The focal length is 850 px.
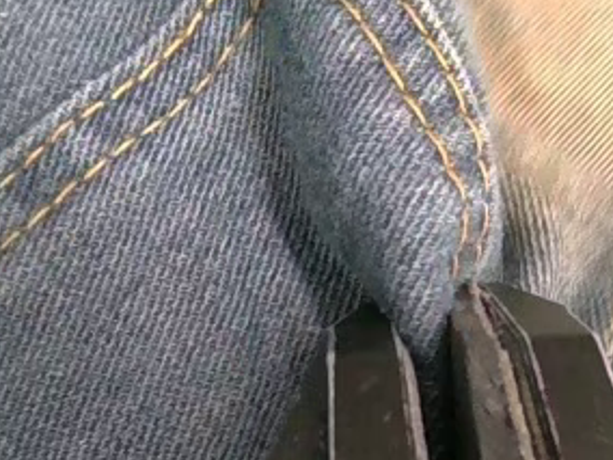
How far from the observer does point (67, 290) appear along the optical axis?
93 millimetres

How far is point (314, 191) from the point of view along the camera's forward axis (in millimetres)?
97

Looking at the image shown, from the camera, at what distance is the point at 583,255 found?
4.05 inches

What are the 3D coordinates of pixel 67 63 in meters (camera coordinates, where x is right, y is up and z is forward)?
(-0.027, 0.019, 0.099)

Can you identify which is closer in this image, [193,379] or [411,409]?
[411,409]

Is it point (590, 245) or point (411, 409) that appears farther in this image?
point (590, 245)

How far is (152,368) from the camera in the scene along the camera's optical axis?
0.311 feet

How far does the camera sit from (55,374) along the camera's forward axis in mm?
92

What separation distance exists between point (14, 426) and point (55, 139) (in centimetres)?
3.1

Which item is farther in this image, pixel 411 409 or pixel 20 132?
pixel 20 132

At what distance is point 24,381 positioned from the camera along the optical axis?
0.300 ft

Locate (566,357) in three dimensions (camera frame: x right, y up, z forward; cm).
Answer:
(2.3, -1.1, 7.3)

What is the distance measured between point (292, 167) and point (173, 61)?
18mm

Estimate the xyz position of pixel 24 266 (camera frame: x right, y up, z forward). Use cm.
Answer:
(-3.0, -0.4, 9.3)

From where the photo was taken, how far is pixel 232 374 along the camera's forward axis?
0.096 meters

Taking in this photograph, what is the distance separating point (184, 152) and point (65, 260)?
0.018 meters

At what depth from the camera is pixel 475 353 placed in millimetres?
76

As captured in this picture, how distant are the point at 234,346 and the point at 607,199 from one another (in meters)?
0.051

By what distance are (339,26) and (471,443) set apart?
0.163ft

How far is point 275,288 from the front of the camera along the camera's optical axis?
0.098m

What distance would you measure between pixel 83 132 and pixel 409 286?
3.9 cm
